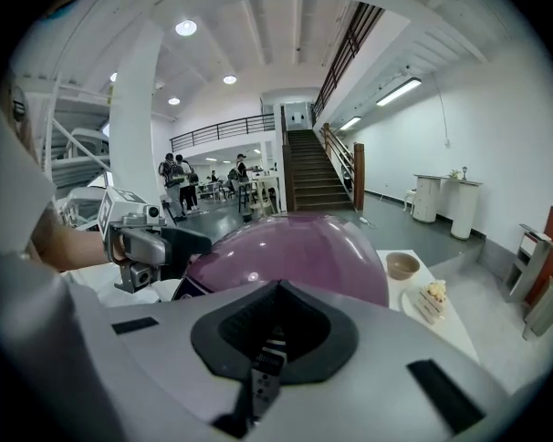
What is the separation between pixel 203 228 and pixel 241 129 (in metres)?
5.582

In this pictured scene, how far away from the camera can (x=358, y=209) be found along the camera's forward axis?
2.456 m

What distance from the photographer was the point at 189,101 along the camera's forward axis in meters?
5.089

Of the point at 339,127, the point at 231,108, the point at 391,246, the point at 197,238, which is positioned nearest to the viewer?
the point at 197,238

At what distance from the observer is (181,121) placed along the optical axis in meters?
5.549

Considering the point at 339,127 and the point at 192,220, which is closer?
the point at 192,220

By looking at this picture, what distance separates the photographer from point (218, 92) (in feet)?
16.474

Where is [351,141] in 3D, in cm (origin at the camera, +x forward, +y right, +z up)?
(433.8, 284.8, 299.9)

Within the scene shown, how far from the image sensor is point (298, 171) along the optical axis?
11.290 ft

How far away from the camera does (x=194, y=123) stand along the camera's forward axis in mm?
5634

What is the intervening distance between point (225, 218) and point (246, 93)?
6500mm

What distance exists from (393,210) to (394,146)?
1.648 meters

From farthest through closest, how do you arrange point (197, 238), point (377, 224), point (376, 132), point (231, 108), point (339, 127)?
point (231, 108) → point (339, 127) → point (376, 132) → point (377, 224) → point (197, 238)

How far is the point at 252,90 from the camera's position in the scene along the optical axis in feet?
16.636

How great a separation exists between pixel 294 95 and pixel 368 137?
4469 mm

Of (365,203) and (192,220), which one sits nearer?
(365,203)

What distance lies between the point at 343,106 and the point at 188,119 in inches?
293.61

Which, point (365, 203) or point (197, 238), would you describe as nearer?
point (197, 238)

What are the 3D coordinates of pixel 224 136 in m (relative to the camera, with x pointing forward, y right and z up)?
(5.913, -2.585, 4.161)

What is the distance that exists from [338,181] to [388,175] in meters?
1.432

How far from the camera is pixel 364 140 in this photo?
3518 mm

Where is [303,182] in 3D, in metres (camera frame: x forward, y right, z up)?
(3.154, 0.638, 0.911)

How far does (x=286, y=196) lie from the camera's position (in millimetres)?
2491
